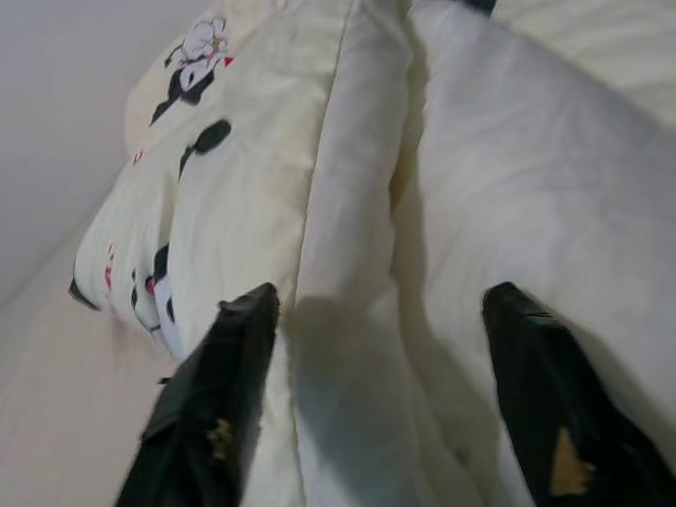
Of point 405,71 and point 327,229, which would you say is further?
point 405,71

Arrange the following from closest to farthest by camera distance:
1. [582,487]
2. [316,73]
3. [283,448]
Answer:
1. [582,487]
2. [283,448]
3. [316,73]

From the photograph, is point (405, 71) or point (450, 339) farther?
point (405, 71)

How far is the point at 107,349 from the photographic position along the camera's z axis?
0.493 m

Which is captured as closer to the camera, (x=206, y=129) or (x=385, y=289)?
(x=385, y=289)

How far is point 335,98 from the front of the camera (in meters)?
0.176

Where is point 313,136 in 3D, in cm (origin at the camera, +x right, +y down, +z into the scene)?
(-0.9, -4.3, 16.3)

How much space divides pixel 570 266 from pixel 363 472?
0.072 meters

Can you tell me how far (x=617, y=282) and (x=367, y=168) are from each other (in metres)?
0.089

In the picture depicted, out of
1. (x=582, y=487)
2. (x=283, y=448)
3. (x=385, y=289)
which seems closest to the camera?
(x=582, y=487)

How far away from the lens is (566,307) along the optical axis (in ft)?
0.341

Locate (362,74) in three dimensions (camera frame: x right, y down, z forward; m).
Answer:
(0.011, -0.078, 0.190)

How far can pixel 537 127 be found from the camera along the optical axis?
14.4 cm

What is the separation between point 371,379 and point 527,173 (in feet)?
0.257

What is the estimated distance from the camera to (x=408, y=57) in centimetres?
23.0

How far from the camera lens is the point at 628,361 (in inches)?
3.63

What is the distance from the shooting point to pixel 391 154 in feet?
0.562

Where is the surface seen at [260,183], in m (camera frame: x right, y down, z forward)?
(-0.028, -0.024, 0.153)

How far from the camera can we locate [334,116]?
17.0cm

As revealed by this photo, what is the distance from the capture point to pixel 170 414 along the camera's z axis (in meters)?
0.069

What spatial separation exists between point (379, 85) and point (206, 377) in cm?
15.6

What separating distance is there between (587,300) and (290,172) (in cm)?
10.1

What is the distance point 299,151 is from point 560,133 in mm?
89
